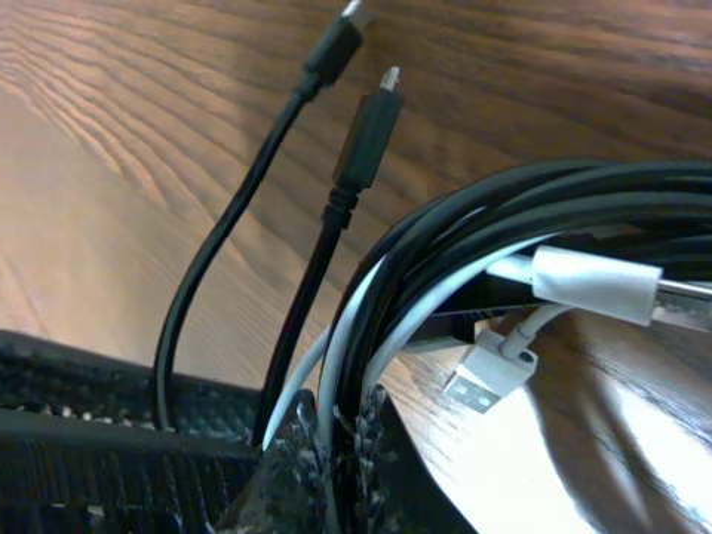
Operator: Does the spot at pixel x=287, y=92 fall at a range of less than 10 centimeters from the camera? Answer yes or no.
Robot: no
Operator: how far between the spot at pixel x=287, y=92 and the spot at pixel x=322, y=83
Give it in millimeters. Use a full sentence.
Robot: The actual distance between the spot at pixel x=287, y=92 and the spot at pixel x=322, y=83 is close to 23 millimeters.
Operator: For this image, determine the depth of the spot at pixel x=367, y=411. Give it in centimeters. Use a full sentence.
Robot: The spot at pixel x=367, y=411 appears at a camera distance of 7.9 centimeters.
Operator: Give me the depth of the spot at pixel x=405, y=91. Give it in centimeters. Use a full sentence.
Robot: The camera sees the spot at pixel x=405, y=91 at a depth of 13.4 centimeters.
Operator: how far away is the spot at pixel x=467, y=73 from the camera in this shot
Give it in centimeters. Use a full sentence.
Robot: Relative to the camera, the spot at pixel x=467, y=73 sits at a depth of 12.1 centimeters.
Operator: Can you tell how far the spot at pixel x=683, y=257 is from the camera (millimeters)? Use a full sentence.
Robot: The distance between the lens and the spot at pixel x=683, y=257 is 74 millimeters.
